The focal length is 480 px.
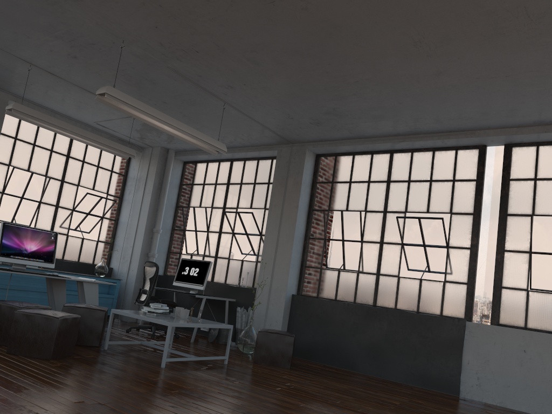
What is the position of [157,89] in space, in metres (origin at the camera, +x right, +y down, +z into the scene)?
(-1.55, -1.71, 6.22)

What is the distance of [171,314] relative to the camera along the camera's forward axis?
593 cm

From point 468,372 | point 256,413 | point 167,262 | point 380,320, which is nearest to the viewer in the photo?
point 256,413

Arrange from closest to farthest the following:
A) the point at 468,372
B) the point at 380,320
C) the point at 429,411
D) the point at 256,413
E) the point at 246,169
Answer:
the point at 256,413
the point at 429,411
the point at 468,372
the point at 380,320
the point at 246,169

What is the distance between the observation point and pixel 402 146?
266 inches

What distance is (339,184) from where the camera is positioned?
7379 mm

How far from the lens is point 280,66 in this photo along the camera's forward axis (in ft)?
16.7

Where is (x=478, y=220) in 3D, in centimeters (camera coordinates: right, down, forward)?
(258, 0, 608)

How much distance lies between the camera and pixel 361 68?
4872 mm

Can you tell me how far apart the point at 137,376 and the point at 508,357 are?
161 inches

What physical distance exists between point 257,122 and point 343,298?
9.32 ft

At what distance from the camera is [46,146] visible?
318 inches

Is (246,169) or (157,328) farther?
(246,169)

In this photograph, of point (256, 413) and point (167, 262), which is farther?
point (167, 262)

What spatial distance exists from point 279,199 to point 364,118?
2025 mm

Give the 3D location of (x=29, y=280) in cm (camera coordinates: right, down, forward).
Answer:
(-370, 90, 718)

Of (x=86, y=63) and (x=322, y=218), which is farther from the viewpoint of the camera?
(x=322, y=218)

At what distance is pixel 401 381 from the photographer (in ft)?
20.0

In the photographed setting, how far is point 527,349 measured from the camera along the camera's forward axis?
5384 millimetres

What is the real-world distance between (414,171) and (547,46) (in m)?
2.84

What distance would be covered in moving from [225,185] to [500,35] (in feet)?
18.4

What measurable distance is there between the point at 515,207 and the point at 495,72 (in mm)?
2008

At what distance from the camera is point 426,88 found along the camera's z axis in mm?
5098
